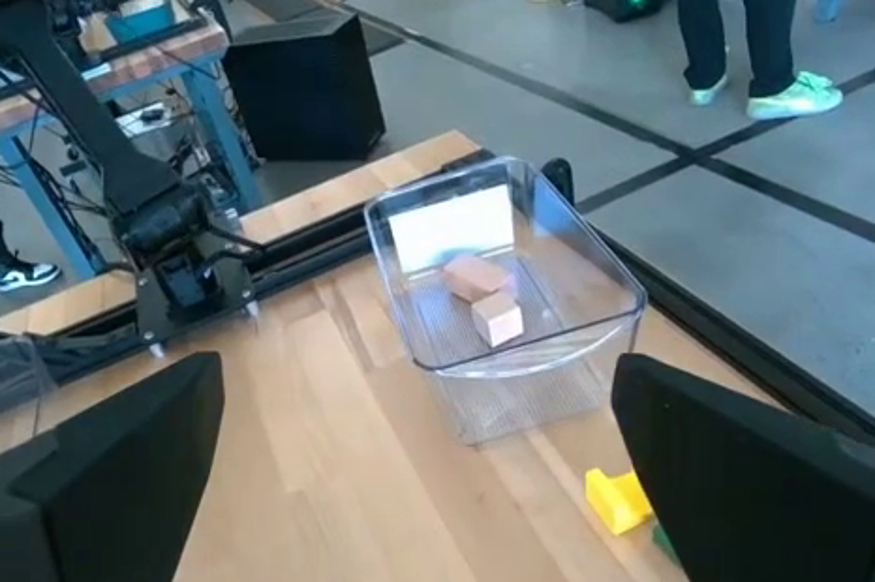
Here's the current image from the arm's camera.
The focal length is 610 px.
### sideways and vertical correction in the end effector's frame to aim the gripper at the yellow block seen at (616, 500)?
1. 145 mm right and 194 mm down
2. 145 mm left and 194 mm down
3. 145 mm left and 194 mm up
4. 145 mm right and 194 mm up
1

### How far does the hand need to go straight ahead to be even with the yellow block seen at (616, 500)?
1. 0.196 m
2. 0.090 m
1

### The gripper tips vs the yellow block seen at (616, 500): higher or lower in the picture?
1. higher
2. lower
1

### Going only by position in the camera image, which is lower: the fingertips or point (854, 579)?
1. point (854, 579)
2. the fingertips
1

